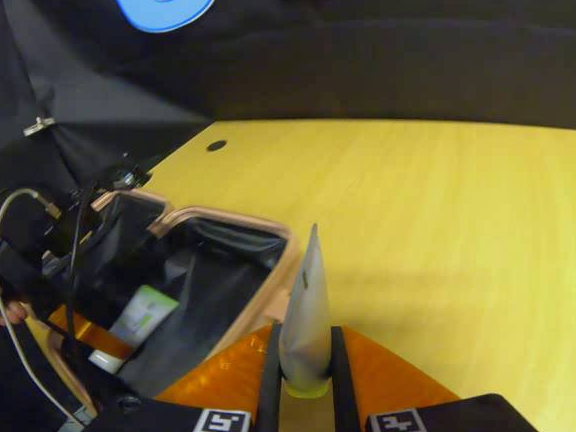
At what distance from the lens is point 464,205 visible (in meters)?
0.39

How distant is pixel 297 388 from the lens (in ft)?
0.38

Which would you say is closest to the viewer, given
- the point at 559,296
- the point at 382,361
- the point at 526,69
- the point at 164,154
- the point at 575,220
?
the point at 382,361

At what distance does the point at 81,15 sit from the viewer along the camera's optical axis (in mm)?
497

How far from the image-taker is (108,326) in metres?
0.36

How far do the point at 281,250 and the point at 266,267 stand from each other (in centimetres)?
4.1

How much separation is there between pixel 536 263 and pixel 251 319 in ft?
1.05

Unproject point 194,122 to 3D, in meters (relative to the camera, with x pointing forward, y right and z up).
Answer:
(0.837, -0.266, 0.293)

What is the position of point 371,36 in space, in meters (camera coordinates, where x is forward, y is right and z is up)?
(0.437, 0.137, 0.333)

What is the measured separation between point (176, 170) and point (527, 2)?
0.81m

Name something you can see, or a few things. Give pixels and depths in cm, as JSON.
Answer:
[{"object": "yellow wooden table", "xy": [480, 260], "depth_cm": 32.1}]

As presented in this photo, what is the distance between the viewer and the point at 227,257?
430 mm

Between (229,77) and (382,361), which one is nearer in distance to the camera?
(382,361)

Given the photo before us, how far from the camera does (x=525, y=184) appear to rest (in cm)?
37.3

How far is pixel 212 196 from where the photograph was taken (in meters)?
0.60

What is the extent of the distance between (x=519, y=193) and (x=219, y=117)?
692 millimetres

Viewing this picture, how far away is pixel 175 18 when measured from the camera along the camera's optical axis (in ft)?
1.62

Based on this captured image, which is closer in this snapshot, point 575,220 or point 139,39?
point 575,220
